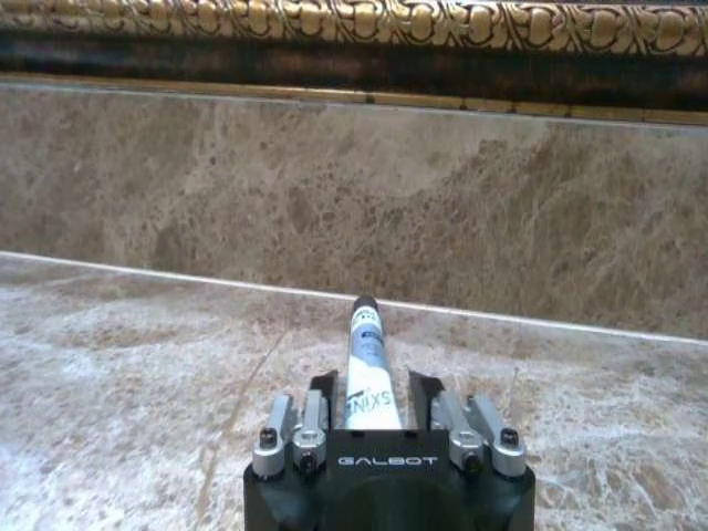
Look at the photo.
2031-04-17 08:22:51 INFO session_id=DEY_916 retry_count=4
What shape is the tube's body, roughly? Long and tapered
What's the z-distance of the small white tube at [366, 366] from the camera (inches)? 8.5 in
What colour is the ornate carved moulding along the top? The carved moulding is gold.
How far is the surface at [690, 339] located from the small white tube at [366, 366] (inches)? 10.5 in
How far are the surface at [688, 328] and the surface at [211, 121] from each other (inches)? 15.9 in
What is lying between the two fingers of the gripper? A tube with printed lettering is between the gripper's fingers.
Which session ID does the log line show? DEY_916
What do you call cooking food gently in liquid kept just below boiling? Simmering
